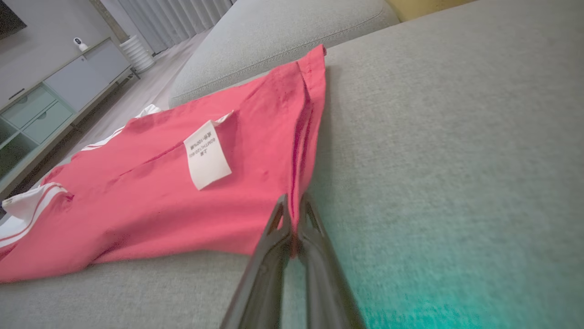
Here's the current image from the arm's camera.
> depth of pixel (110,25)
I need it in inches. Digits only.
102.1
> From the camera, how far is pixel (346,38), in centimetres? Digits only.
41.5
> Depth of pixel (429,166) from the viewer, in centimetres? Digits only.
11.0
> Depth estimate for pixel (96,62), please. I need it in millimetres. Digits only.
2149
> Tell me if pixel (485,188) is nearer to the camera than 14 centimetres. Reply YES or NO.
YES.
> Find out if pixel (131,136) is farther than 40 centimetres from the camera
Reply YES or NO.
NO.
